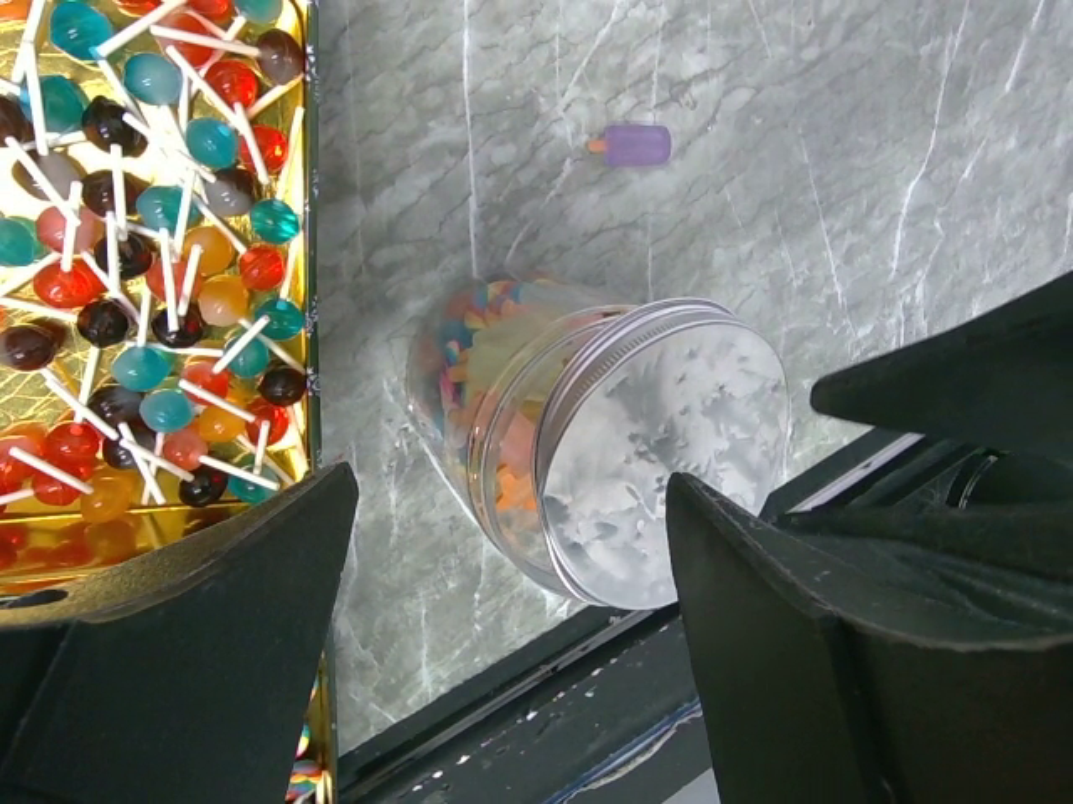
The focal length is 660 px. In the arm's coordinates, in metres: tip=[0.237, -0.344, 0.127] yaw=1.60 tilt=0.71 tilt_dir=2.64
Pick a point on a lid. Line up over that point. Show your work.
Lid: pixel (676, 389)
Spot straight below the gripper: (477, 452)
Offset right in the picture ≈ 0.045 m
Offset up in the picture ≈ 0.018 m
Picture right, in the arm's axes = (cos(yaw), sin(yaw)) = (cos(1.60), sin(1.60)) = (-0.029, 1.000)
Picture up, in the arm's axes = (-sin(yaw), cos(yaw)) = (-1.000, -0.029)
Move = offset right × picture right + offset up × picture up = 0.045 × (-0.029, 1.000) + 0.018 × (-1.000, -0.029) = (-0.019, 0.044) m
New position = tip + move = (0.237, -0.344) + (-0.019, 0.044) = (0.218, -0.300) m
Distance to move = √((-0.019)² + 0.044²) = 0.048 m
Already lined up (within 0.02 m)? 0.048 ≥ 0.02, so no
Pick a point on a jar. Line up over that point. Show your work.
Jar: pixel (560, 401)
Spot straight below the gripper: (477, 452)
Offset right in the picture ≈ 0.015 m
Offset up in the picture ≈ 0.017 m
Picture right, in the arm's axes = (cos(yaw), sin(yaw)) = (cos(1.60), sin(1.60)) = (-0.029, 1.000)
Picture up, in the arm's axes = (-sin(yaw), cos(yaw)) = (-1.000, -0.029)
Move = offset right × picture right + offset up × picture up = 0.015 × (-0.029, 1.000) + 0.017 × (-1.000, -0.029) = (-0.017, 0.015) m
New position = tip + move = (0.237, -0.344) + (-0.017, 0.015) = (0.220, -0.329) m
Distance to move = √((-0.017)² + 0.015²) = 0.023 m
Already lined up (within 0.02 m)? 0.023 ≥ 0.02, so no
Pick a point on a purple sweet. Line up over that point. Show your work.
Purple sweet: pixel (631, 143)
Spot straight below the gripper: (477, 452)
Offset right in the picture ≈ 0.092 m
Offset up in the picture ≈ 0.086 m
Picture right, in the arm's axes = (cos(yaw), sin(yaw)) = (cos(1.60), sin(1.60)) = (-0.029, 1.000)
Picture up, in the arm's axes = (-sin(yaw), cos(yaw)) = (-1.000, -0.029)
Move = offset right × picture right + offset up × picture up = 0.092 × (-0.029, 1.000) + 0.086 × (-1.000, -0.029) = (-0.089, 0.090) m
New position = tip + move = (0.237, -0.344) + (-0.089, 0.090) = (0.148, -0.254) m
Distance to move = √((-0.089)² + 0.090²) = 0.127 m
Already lined up (within 0.02 m)? 0.127 ≥ 0.02, so no
